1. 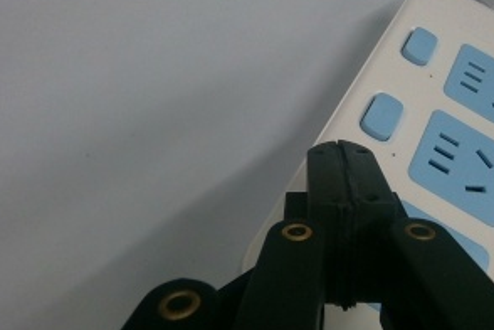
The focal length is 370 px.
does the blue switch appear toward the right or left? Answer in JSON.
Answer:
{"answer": "right"}
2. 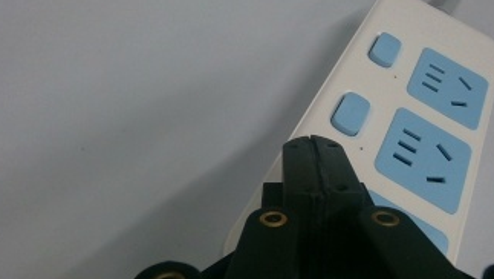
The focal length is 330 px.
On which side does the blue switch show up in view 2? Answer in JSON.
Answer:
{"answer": "right"}
